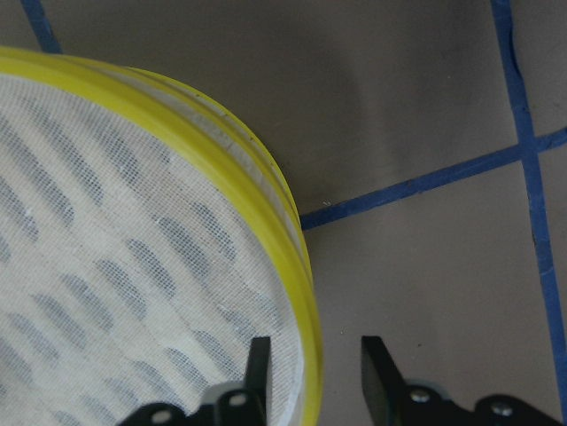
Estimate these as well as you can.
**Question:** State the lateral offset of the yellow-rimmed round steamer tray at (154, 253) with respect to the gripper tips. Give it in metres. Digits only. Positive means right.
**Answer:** -0.065

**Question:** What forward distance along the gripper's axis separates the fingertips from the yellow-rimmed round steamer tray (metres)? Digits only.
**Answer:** 0.012

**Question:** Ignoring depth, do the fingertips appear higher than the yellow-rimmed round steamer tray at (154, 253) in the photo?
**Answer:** no

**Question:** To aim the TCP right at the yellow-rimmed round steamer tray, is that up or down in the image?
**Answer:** up

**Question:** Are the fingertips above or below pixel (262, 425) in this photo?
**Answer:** above

